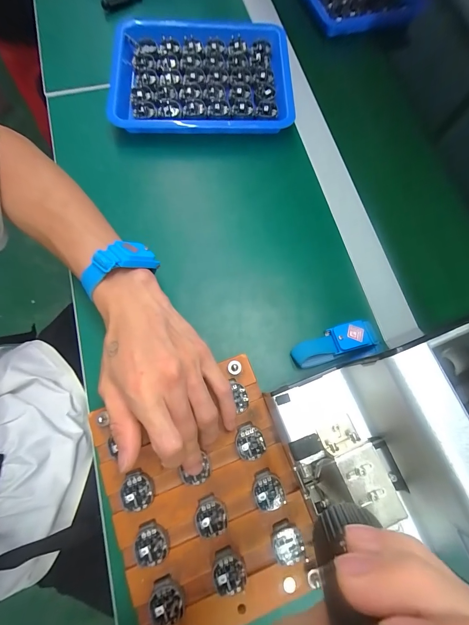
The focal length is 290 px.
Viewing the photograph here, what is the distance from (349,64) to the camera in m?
0.51

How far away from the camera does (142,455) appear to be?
250 mm

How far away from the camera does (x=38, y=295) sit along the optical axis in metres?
1.16

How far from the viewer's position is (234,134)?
35.2 centimetres

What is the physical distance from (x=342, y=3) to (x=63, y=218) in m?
0.52

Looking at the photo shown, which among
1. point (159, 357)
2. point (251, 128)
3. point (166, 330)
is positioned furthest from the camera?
point (251, 128)

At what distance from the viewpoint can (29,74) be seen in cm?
101.3

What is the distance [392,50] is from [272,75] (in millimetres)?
318

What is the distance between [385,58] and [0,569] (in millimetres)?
951

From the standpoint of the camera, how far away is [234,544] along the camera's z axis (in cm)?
23.3

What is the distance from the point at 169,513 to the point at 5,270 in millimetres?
1229

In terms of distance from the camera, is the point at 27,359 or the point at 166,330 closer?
the point at 166,330

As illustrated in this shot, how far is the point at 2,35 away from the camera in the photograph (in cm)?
95.0

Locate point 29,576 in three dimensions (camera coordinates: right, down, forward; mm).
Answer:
(-262, 338, 384)

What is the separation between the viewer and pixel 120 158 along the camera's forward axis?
0.36m

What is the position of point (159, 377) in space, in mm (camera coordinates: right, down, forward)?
(-51, 44, 202)

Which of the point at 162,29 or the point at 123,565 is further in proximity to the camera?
the point at 162,29

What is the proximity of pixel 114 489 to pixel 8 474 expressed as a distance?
9.31 inches

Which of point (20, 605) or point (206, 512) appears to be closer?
point (206, 512)

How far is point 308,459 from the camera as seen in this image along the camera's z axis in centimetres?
19.1

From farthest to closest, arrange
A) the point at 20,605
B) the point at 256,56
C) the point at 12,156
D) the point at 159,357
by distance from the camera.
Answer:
1. the point at 20,605
2. the point at 256,56
3. the point at 12,156
4. the point at 159,357

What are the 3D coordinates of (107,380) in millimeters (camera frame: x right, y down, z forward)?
(-96, 52, 224)

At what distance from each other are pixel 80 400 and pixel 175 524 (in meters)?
0.31
